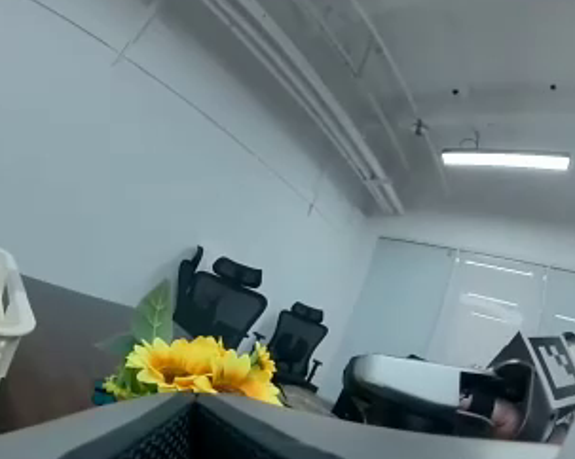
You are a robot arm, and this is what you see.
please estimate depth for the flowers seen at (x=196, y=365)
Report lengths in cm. 22.9 cm
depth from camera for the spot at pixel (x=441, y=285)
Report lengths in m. 3.432 m
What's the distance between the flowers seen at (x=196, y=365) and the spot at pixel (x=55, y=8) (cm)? 222.0 cm
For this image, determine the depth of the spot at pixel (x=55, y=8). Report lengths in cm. 115.6 cm
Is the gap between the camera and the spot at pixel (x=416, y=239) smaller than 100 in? no
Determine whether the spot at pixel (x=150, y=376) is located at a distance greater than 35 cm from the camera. no
